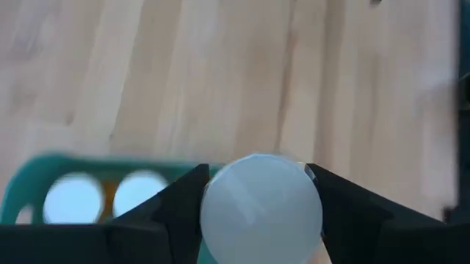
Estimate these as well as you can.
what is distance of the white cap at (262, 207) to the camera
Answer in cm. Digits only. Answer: 8.5
